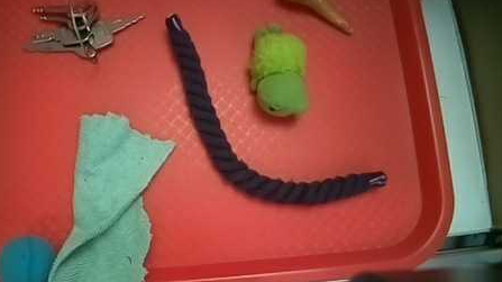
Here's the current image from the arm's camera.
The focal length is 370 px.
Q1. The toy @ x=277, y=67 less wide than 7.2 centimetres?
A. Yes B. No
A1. A.

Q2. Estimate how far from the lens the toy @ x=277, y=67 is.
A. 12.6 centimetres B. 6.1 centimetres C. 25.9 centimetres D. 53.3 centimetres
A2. C.

